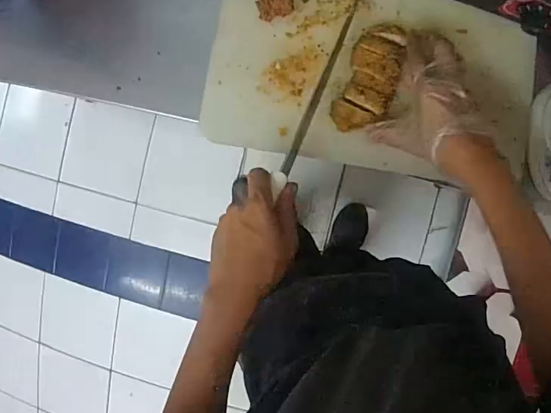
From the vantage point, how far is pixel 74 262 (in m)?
1.44

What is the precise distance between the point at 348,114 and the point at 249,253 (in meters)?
0.19

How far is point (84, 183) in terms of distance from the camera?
141.8cm

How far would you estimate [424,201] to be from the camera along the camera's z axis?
4.630 feet

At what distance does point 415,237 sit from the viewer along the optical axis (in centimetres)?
132.6

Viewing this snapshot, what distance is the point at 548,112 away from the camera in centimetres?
49.2

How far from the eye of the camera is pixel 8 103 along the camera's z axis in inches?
55.47

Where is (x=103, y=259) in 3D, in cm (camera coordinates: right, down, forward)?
(-55.3, 16.8, 142.1)

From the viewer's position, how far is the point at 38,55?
0.56 metres

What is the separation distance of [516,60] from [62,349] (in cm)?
158.2

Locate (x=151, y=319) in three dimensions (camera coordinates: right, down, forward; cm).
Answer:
(-40.4, 36.6, 145.4)

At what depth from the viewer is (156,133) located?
1379mm

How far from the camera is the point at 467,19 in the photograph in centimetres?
50.4

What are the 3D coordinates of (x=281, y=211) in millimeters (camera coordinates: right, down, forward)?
(6, 5, 457)
